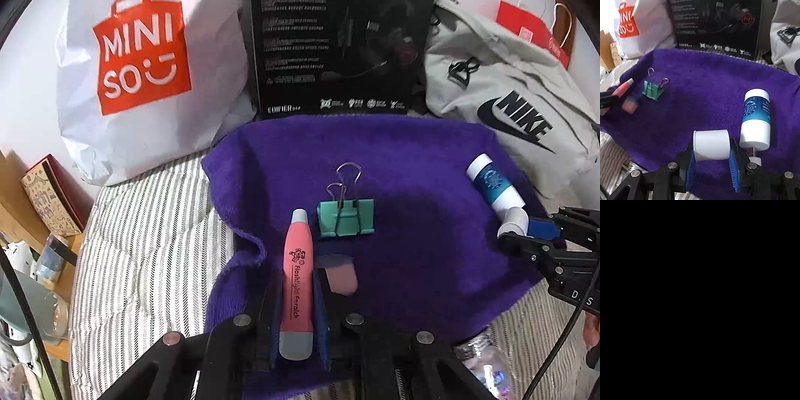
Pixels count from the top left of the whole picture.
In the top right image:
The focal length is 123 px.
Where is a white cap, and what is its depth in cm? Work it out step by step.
Location: (711, 144)
Edges: (693, 146), (729, 144)
Size in the image = √((729 - 693)² + (146 - 144)²) = 36 px
Real size ≈ 3.1 cm
Depth = focal length × real size / size in the image = 123 × 3.1 / 36 = 10.6 cm
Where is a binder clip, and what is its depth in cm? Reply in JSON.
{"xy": [651, 92], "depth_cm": 19.8}
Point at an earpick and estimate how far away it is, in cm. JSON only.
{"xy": [623, 88], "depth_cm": 17.4}
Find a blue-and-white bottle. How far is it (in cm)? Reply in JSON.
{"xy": [756, 121], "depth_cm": 13.0}
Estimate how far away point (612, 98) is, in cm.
15.4
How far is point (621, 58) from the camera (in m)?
0.530
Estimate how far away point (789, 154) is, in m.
0.123
